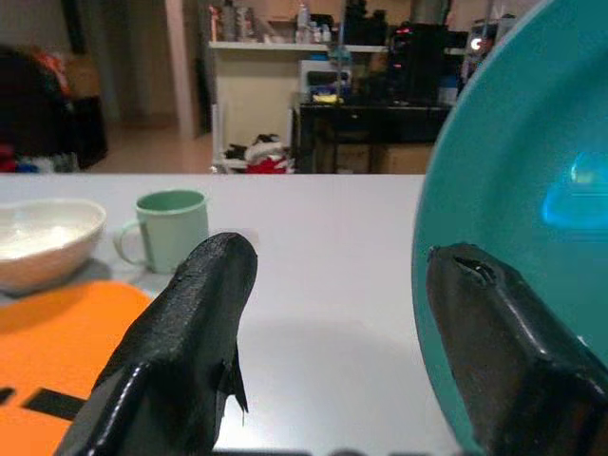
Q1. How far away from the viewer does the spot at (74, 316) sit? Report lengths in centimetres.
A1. The spot at (74, 316) lies at roughly 36.5cm from the camera.

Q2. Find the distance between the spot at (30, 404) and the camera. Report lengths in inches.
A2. Relative to the camera, the spot at (30, 404) sits at a depth of 10.9in.

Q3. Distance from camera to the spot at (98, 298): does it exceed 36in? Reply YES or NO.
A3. NO.

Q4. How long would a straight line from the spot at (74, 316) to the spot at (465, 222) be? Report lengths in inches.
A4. Measured point to point, the spot at (74, 316) and the spot at (465, 222) are 14.5in apart.

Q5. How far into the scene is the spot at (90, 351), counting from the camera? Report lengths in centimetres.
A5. The spot at (90, 351) appears at a camera distance of 32.6cm.

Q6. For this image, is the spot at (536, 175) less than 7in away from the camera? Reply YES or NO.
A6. YES.

